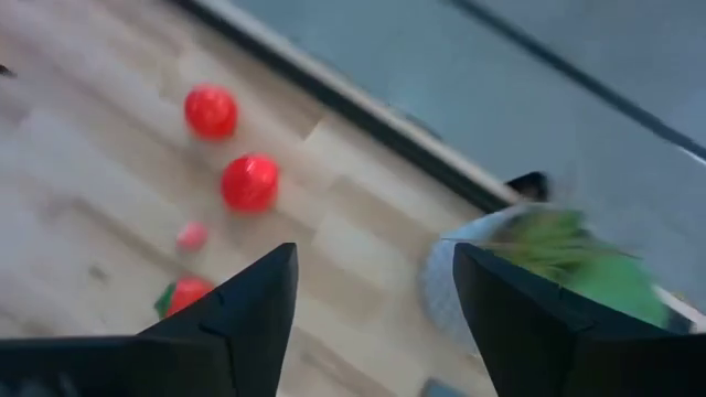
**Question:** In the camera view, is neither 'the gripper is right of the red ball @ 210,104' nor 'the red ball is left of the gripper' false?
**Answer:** yes

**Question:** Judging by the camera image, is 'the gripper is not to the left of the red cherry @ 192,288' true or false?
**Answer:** true

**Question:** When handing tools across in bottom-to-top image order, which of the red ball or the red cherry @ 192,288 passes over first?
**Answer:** the red cherry

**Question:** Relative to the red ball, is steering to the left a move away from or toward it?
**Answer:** toward

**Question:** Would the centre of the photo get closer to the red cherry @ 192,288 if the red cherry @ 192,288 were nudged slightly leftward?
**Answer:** no

